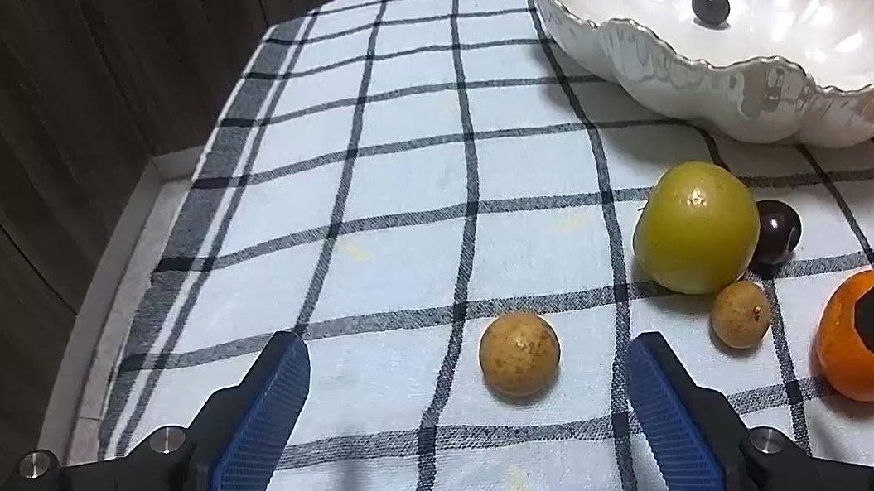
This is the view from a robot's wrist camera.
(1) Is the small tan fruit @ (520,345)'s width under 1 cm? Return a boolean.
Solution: false
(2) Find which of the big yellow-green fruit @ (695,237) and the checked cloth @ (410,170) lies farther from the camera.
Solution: the checked cloth
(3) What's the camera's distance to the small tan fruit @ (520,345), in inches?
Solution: 5.8 in
